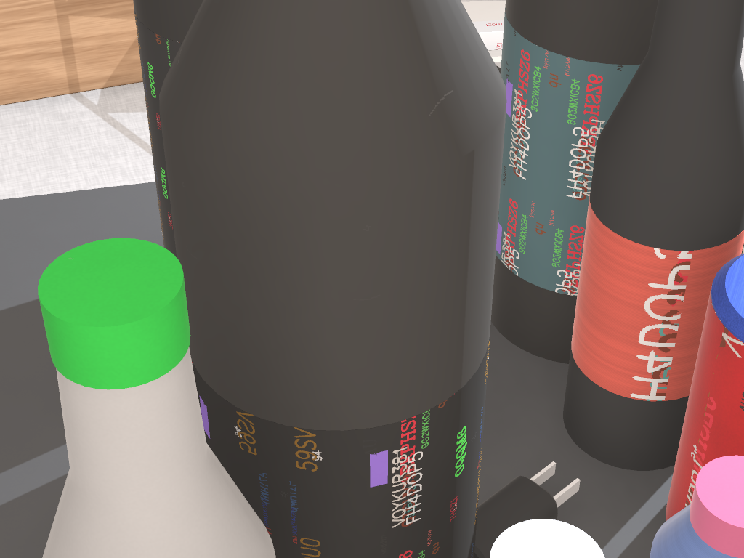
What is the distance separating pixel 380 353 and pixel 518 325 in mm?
277

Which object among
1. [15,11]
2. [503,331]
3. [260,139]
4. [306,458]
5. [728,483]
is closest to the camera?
[260,139]

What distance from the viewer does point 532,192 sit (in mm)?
550

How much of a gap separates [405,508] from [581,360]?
18.2cm

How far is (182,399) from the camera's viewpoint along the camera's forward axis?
0.925 feet

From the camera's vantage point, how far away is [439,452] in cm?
36.3

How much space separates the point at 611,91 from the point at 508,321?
0.136 m

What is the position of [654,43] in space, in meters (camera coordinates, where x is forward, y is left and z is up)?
(0.449, -0.098, 0.082)

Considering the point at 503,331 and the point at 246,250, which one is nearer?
the point at 246,250

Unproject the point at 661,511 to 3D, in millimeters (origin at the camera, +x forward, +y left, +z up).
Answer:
(525, -117, -94)

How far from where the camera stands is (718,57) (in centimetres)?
44.0

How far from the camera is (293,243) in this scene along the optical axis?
306 millimetres

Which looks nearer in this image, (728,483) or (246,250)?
(246,250)

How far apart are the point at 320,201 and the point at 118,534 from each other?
88mm

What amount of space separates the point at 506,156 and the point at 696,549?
21.7 centimetres

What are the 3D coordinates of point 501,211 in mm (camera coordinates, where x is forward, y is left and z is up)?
(576, -58, 30)

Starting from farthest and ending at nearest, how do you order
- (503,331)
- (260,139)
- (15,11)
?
1. (15,11)
2. (503,331)
3. (260,139)

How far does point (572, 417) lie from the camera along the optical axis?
55.1cm

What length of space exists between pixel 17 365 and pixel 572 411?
25.3 cm

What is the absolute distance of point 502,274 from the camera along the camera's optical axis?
0.593 metres

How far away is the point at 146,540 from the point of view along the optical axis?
29.3 centimetres

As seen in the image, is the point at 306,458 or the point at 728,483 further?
the point at 728,483

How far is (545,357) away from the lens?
0.598 metres
